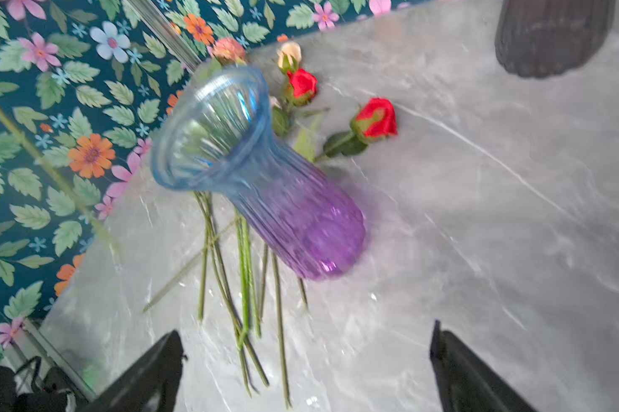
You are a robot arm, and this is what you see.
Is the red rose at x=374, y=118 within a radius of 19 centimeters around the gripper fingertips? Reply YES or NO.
NO
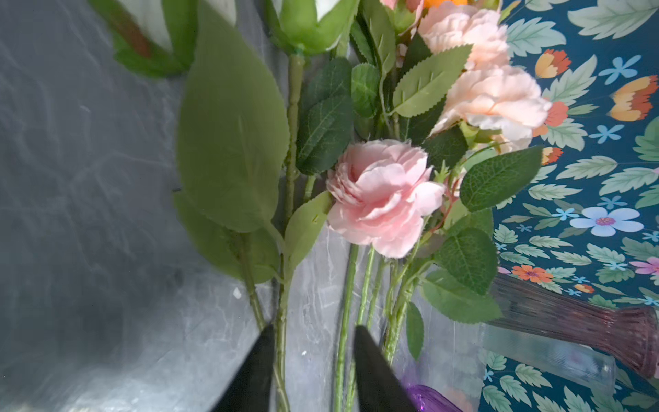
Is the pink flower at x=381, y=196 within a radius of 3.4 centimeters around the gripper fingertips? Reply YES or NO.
NO
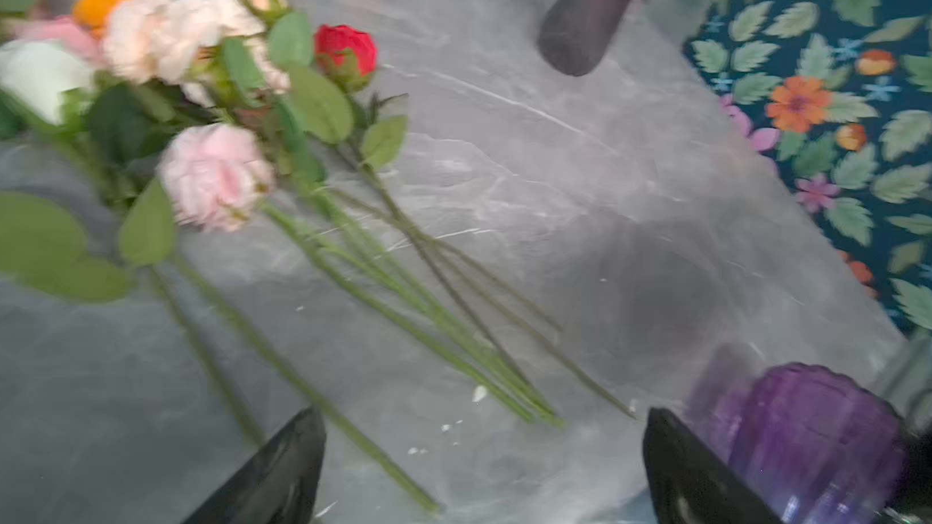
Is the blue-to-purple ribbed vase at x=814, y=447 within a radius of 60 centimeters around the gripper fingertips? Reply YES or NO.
YES
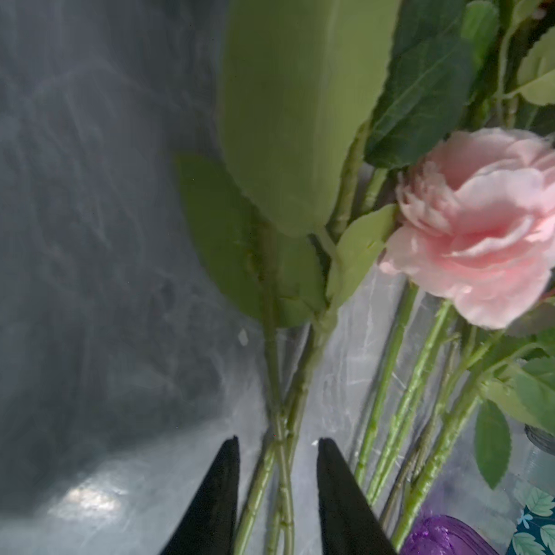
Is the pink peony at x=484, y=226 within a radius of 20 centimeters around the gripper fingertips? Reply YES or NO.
YES
